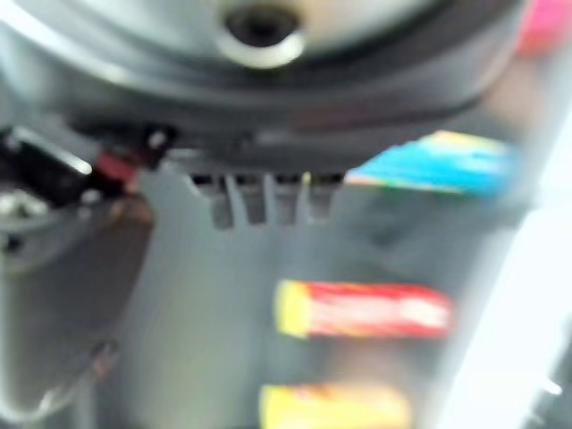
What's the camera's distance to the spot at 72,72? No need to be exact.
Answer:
0.04 metres
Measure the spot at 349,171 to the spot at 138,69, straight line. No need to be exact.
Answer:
0.06 metres
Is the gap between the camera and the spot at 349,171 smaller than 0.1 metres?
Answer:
yes
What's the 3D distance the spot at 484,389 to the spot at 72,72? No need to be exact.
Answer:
0.47 metres
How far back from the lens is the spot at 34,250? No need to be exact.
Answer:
0.07 metres
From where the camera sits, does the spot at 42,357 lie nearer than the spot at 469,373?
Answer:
yes
